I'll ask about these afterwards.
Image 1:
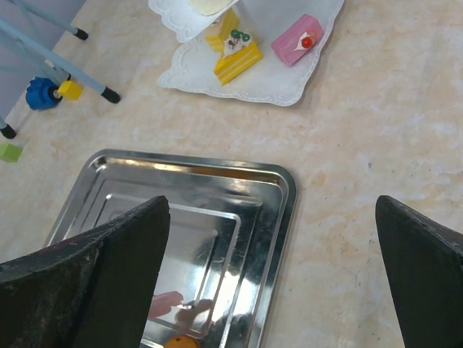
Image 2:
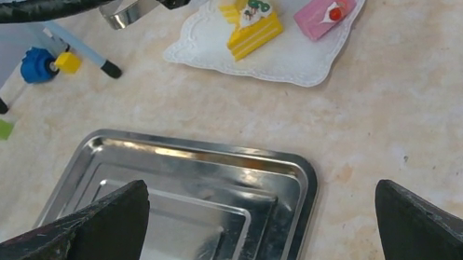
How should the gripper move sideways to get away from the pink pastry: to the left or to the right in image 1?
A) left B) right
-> A
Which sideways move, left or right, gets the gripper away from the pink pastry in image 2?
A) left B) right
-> A
